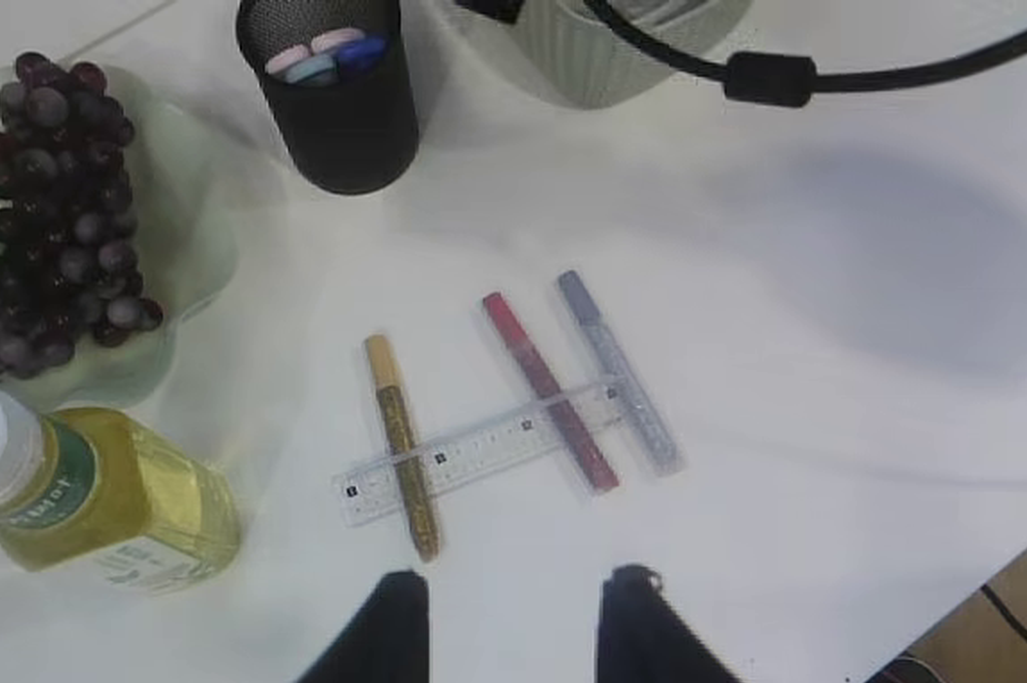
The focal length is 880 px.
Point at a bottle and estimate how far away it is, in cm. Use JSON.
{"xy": [77, 490], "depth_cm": 32.4}
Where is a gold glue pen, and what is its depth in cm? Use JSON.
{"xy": [383, 367], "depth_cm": 49.1}
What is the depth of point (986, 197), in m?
0.525
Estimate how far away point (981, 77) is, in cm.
54.8
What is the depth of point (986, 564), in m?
0.465
